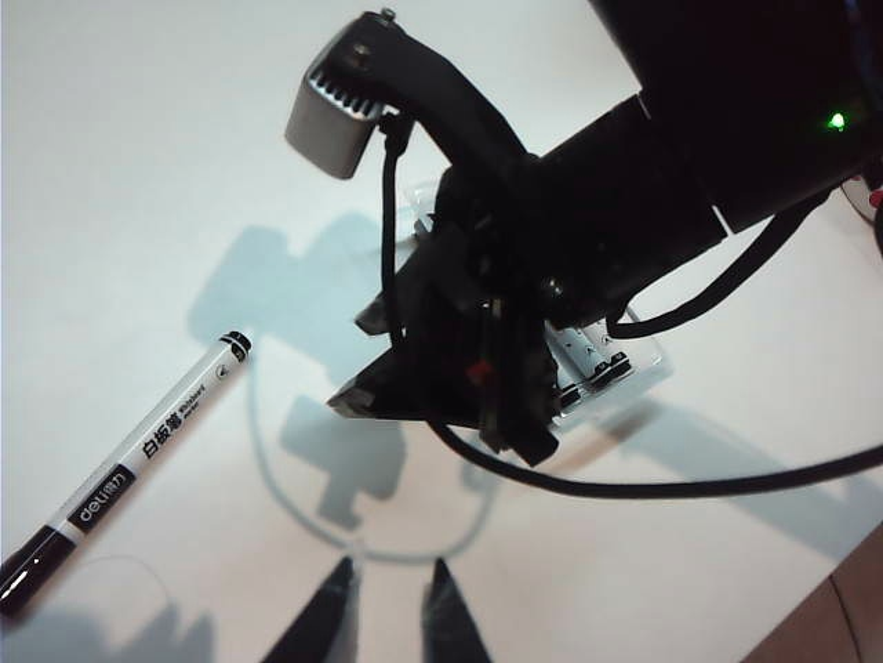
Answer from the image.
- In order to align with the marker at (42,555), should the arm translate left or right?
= left
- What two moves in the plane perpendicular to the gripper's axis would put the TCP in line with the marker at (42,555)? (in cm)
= 14.8 left / 11.1 down
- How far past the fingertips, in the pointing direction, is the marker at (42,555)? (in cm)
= 10.2
